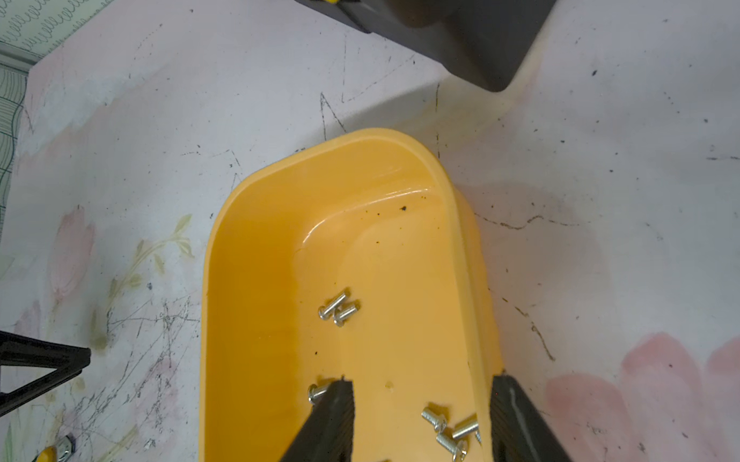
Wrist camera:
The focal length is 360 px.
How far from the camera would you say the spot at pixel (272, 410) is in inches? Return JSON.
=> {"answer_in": 9.7}
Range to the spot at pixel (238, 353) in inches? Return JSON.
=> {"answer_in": 9.3}
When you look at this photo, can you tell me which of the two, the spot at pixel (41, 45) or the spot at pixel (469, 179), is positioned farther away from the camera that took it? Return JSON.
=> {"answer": "spot at pixel (41, 45)"}
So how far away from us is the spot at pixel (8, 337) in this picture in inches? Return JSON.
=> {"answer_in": 14.1}
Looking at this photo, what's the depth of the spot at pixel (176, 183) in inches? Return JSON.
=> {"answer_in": 15.4}
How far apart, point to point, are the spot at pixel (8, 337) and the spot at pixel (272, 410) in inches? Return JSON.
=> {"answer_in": 10.5}
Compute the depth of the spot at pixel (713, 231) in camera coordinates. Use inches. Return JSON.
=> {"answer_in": 5.5}
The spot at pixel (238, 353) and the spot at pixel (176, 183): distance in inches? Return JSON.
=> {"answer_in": 8.8}
